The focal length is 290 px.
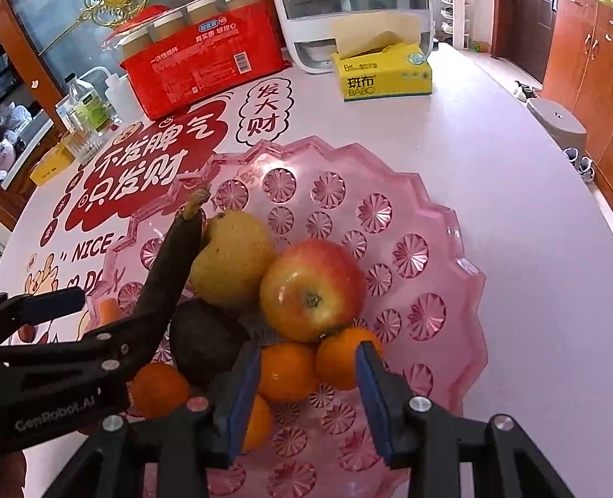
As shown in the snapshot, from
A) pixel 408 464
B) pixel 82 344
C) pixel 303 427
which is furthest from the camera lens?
pixel 303 427

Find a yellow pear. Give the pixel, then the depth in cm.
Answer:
(230, 259), 18.0 cm

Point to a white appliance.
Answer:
(353, 7)

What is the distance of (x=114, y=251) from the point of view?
20.8 centimetres

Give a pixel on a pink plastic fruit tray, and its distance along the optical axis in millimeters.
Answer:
(426, 250), 174 millimeters

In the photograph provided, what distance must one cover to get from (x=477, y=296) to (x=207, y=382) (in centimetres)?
16.4

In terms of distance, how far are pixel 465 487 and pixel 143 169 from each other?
544 millimetres

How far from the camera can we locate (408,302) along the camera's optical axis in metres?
0.17

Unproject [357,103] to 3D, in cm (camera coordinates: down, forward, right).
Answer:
(-20.7, 37.2, 7.1)

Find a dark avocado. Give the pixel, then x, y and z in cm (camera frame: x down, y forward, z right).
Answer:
(206, 340), at (5.6, 16.5, -6.1)

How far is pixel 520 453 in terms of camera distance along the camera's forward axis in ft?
0.15

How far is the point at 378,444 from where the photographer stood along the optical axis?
7.0cm

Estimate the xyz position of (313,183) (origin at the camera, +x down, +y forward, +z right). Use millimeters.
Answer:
(-53, 233, 6)

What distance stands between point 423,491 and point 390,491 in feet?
0.25

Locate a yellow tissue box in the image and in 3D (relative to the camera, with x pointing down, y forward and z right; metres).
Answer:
(383, 71), at (-0.243, 0.333, 0.102)

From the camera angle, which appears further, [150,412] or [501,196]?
[501,196]

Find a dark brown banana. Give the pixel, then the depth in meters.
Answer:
(168, 269), 0.171 meters

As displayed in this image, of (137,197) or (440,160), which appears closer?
(440,160)

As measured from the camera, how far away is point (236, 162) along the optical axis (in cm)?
24.0

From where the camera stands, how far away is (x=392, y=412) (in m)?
0.07

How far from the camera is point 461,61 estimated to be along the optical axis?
0.42 meters

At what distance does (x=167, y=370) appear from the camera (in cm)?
15.0

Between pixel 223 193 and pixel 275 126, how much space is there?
0.18m
